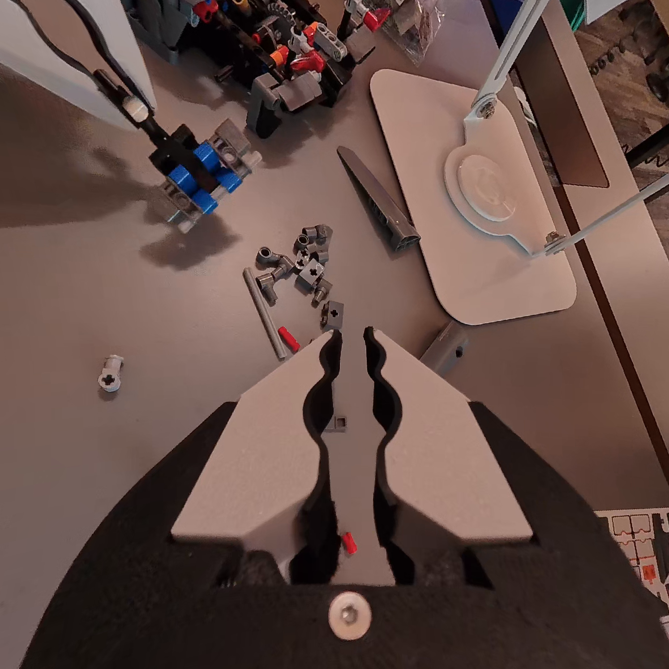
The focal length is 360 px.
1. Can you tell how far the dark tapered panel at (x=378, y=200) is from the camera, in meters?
0.261 m
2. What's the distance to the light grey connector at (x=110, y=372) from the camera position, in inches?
6.6 in
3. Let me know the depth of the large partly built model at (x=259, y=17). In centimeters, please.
25.6 cm
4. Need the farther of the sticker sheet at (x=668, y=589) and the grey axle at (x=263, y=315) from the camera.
the sticker sheet
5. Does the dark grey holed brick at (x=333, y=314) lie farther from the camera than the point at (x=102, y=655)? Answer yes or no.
yes
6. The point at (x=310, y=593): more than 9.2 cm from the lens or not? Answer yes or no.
no
